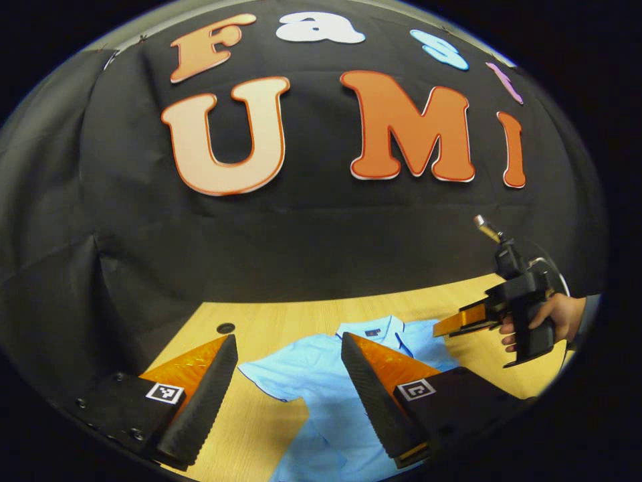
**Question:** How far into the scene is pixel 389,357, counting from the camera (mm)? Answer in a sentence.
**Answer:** Looking through the camera, pixel 389,357 is about 105 mm away.

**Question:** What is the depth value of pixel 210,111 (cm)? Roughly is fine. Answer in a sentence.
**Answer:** Pixel 210,111 appears at a camera distance of 38 cm.

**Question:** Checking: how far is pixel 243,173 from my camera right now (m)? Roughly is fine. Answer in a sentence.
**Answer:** Along the camera's viewing axis, pixel 243,173 is 0.45 m out.

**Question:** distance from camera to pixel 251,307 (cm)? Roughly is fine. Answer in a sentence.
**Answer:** Pixel 251,307 appears at a camera distance of 61 cm.

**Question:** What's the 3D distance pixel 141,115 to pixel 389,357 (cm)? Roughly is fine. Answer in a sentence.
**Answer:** Pixel 141,115 and pixel 389,357 are 75 cm apart.

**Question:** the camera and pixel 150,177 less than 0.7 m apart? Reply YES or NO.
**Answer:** YES

